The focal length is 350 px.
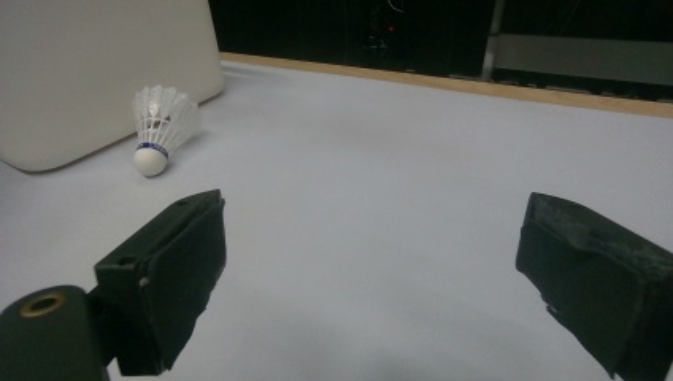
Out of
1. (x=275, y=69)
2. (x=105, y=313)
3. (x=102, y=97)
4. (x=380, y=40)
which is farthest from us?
(x=380, y=40)

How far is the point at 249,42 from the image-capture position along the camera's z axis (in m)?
2.102

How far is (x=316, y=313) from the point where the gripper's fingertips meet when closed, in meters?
0.096

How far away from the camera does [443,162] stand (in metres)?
0.294

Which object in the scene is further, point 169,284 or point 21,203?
point 21,203

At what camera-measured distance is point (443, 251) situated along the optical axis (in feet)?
0.708

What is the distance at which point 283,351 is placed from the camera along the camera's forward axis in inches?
6.72

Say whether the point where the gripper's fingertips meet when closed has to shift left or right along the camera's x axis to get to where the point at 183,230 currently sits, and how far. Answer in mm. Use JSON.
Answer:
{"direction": "left", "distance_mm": 41}

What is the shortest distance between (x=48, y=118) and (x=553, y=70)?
181.8 cm

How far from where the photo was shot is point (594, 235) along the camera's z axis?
67mm

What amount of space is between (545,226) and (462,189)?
0.191 meters

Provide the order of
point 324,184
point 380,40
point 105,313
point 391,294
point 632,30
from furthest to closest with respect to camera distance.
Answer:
1. point 380,40
2. point 632,30
3. point 324,184
4. point 391,294
5. point 105,313

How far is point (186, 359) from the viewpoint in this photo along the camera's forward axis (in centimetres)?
17.0

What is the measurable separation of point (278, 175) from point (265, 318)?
0.447ft

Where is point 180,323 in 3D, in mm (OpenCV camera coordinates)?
(-32, 27, 70)

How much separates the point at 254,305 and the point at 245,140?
196mm

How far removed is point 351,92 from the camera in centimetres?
43.0

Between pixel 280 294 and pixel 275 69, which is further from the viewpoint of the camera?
pixel 275 69

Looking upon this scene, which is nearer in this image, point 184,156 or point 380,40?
point 184,156

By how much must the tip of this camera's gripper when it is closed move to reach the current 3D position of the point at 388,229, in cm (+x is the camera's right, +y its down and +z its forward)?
(2.7, 1.8, 12.2)

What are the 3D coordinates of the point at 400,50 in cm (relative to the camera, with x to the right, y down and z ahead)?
(35.9, -77.6, 188.6)

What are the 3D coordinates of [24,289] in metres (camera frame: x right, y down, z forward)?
(-0.191, 0.060, 0.210)

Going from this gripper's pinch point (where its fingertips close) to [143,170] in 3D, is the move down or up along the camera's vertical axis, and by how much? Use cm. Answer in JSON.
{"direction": "up", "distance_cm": 2.6}

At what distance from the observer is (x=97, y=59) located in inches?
12.19

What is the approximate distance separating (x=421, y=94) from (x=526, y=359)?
0.321 meters

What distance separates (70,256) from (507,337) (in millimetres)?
272

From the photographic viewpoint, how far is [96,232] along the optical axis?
248 millimetres
